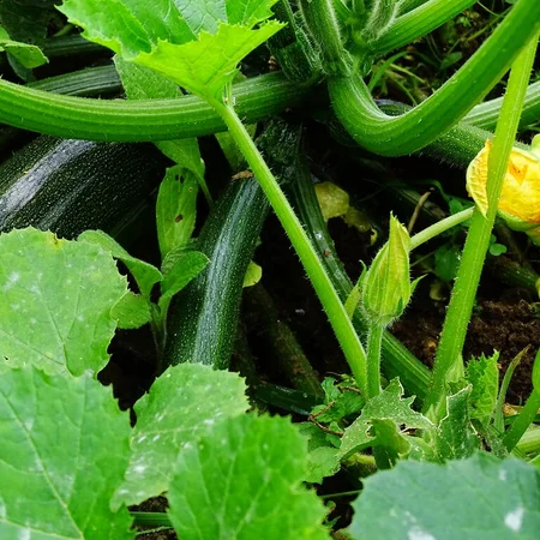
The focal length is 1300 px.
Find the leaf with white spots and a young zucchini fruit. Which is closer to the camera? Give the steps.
Leaf with white spots: at (25, 299), depth ~ 77.3 cm
Young zucchini fruit: at (216, 281), depth ~ 98.2 cm
Comparison: 77.3 < 98.2
Closer to the camera: leaf with white spots
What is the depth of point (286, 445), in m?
0.60
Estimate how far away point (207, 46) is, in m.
0.72
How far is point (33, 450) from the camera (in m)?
0.63
